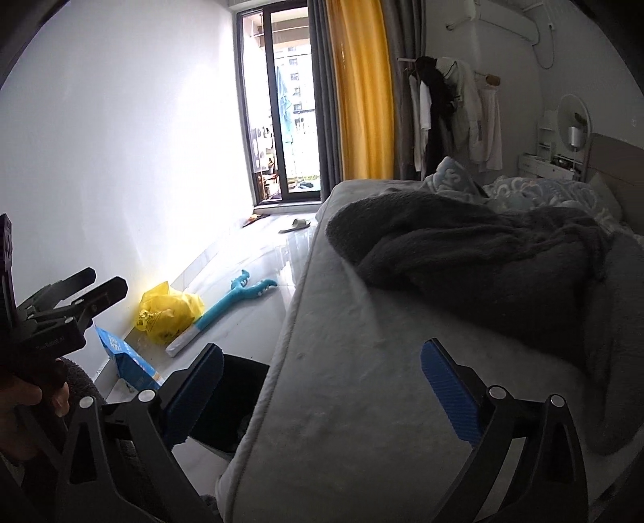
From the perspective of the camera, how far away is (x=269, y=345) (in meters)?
0.92

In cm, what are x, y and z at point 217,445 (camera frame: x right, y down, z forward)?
(-28.1, 47.1, 50.2)

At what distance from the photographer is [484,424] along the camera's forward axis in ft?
0.18

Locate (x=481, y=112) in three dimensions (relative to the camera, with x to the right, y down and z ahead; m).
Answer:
(1.256, -1.254, 1.339)

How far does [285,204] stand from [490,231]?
2.15m

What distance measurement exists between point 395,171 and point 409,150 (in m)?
0.25

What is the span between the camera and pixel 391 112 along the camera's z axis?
162.7cm

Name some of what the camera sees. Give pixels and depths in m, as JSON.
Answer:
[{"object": "blue packet", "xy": [126, 362], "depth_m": 0.530}]

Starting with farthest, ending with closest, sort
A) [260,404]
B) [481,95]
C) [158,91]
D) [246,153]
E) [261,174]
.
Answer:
[261,174]
[246,153]
[481,95]
[158,91]
[260,404]

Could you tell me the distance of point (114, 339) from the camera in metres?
0.58

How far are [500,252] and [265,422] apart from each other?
40.4 cm

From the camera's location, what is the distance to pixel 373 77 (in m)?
1.48

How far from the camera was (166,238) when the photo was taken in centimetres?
115.6

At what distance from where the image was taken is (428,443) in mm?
185

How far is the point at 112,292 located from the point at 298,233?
1.74m

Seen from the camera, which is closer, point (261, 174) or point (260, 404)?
point (260, 404)

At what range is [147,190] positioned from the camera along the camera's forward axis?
977 millimetres

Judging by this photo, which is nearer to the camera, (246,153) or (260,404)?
(260,404)
